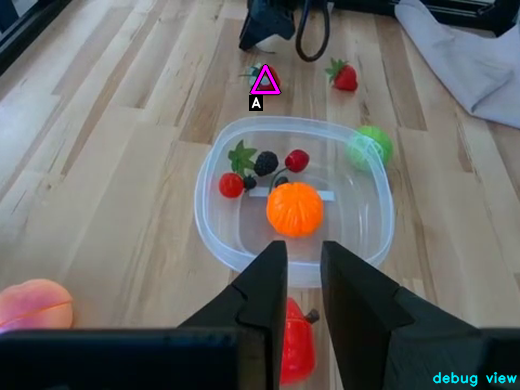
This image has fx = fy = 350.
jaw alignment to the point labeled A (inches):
left 1.1 and up 1.8
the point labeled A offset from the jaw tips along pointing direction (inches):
14.5
